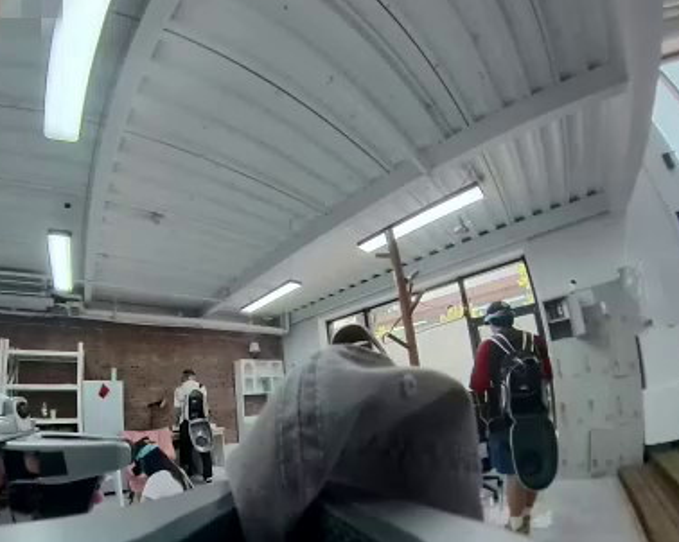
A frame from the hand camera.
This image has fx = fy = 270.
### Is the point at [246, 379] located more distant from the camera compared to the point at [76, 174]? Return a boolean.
true

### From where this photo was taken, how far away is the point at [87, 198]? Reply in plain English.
I'd estimate 174 centimetres.

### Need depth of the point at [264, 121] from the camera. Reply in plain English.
The depth is 175 centimetres.

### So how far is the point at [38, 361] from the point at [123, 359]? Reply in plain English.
About 126 centimetres apart.

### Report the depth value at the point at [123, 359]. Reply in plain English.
Close to 312 centimetres.

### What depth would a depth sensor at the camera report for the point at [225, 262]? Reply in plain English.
Somewhere near 329 centimetres.

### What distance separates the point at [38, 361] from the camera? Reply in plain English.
212 centimetres, roughly.

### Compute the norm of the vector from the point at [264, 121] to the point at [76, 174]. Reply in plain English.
Approximately 149 centimetres.

